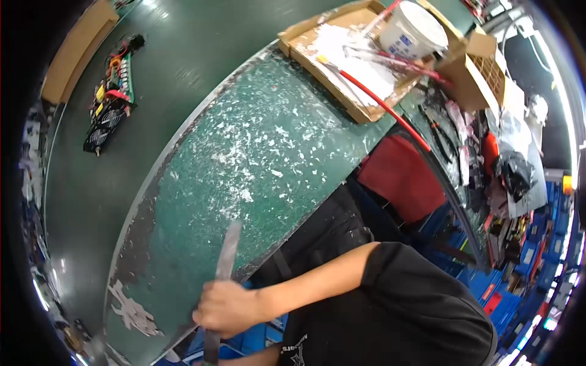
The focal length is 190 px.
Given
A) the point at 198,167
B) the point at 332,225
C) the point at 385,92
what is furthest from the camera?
the point at 332,225

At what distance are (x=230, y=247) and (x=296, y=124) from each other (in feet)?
0.751

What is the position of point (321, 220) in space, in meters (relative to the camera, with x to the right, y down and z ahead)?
(0.042, 0.086, 0.502)

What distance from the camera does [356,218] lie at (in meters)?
0.527

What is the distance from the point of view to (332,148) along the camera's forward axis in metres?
0.316

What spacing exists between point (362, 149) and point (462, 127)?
0.302m

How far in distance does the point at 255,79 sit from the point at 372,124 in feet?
0.757

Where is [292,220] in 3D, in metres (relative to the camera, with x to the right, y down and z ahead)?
(-0.023, 0.054, 0.316)

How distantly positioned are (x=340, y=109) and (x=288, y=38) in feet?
0.602

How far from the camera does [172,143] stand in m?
0.277

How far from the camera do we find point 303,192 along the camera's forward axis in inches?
12.38

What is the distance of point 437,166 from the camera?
0.357 metres

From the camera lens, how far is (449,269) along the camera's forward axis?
597 millimetres

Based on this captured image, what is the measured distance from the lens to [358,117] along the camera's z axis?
1.029ft

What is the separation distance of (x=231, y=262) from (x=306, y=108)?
0.282 meters

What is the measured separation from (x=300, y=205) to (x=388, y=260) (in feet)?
0.554

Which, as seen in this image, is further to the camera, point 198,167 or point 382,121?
point 382,121

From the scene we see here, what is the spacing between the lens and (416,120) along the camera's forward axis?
0.331 m

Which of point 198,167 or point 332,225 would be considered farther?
point 332,225

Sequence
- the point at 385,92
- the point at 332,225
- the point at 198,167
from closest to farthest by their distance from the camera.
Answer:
1. the point at 198,167
2. the point at 385,92
3. the point at 332,225

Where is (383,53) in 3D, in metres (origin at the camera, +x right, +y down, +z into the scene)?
(0.160, -0.280, 0.289)

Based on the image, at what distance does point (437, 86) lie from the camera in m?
0.317
